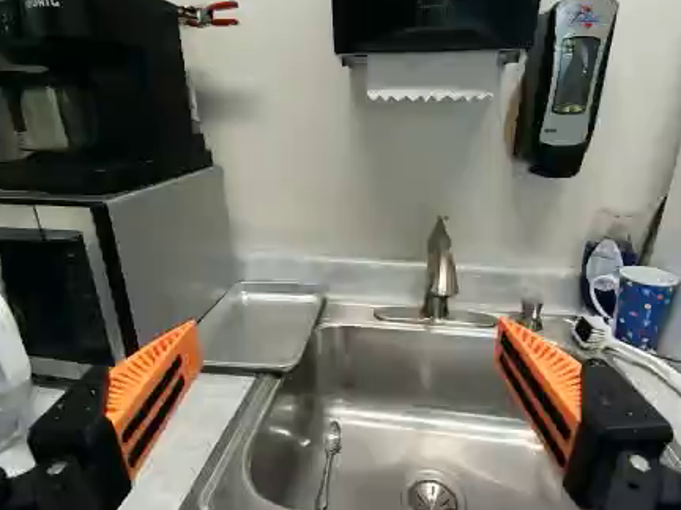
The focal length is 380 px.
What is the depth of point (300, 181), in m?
0.867
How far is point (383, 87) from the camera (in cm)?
60.0
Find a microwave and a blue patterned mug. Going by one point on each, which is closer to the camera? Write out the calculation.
Microwave: at (103, 271), depth ~ 51.2 cm
Blue patterned mug: at (647, 290), depth ~ 64.8 cm
Comparison: 51.2 < 64.8
Closer to the camera: microwave
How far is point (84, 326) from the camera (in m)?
0.556
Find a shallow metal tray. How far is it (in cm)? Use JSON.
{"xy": [257, 331], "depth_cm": 76.2}
